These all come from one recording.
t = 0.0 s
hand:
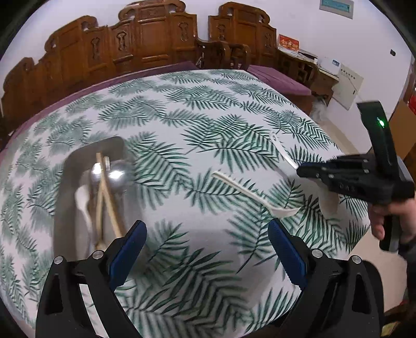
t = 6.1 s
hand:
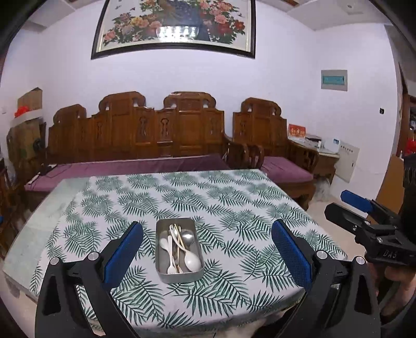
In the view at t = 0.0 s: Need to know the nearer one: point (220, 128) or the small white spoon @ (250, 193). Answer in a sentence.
Pretty sure it's the small white spoon @ (250, 193).
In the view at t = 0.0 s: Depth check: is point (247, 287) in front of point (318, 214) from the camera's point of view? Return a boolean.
true
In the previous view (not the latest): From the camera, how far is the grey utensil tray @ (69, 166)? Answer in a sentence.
It's about 20.0 cm away.
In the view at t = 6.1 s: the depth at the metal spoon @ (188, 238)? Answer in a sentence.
That's 47.0 cm.
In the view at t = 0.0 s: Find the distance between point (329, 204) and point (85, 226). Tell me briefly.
roughly 36.8 cm
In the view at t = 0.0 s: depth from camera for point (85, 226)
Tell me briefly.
Looks like 18.2 cm.
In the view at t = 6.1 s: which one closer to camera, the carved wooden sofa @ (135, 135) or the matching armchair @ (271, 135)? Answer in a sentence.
The carved wooden sofa is the nearer one.
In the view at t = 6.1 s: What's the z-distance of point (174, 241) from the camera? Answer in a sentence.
The depth is 46.0 cm.
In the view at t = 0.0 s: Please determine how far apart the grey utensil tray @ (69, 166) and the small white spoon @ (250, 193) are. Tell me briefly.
Just about 31.0 cm.
